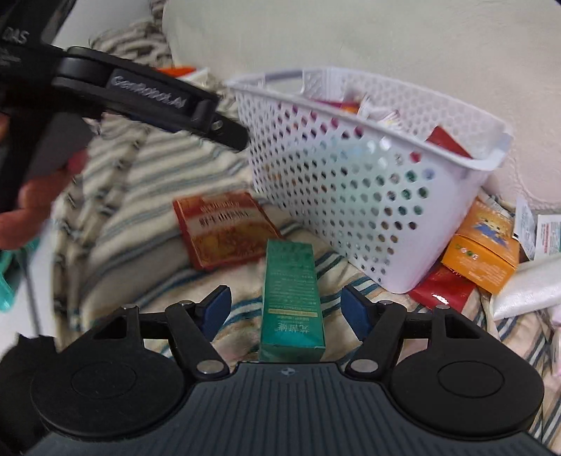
Which is farther out, the red sachet at x=443, y=289 or the spot at x=456, y=349? Answer: The red sachet at x=443, y=289.
Tell me how far into the scene the spot at x=396, y=240 sits, measured from the camera. Answer: 0.182 meters.
Which is closer: the spot at x=396, y=141, the spot at x=393, y=193? Answer: The spot at x=396, y=141.
Which object lies further away from the lens, the spot at x=228, y=346 or the spot at x=217, y=277? Answer: The spot at x=217, y=277.
